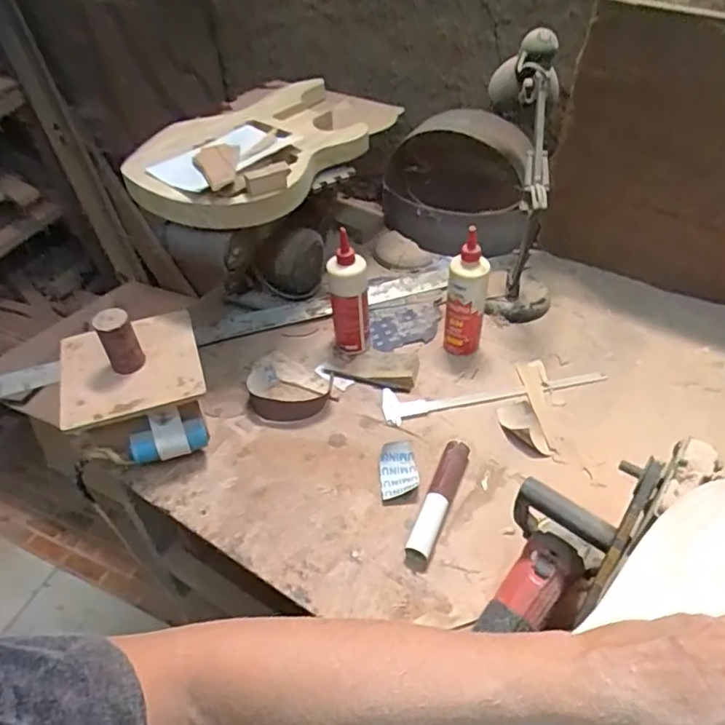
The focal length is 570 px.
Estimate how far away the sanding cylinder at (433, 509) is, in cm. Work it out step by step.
Endpoints: (461, 441), (414, 557)
Real span ≈ 18.5 cm
Span in the image = √((461 - 414)² + (557 - 441)²) = 125 px
Depth = focal length · real span / span in the image = 570 · 18.5 / 125 = 84.4 cm
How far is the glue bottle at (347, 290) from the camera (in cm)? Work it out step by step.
Endpoints: (343, 227), (352, 353)
Real span ≈ 22.8 cm
Span in the image = √((352 - 343)² + (353 - 227)²) = 126 px
Depth = focal length · real span / span in the image = 570 · 22.8 / 126 = 103.1 cm
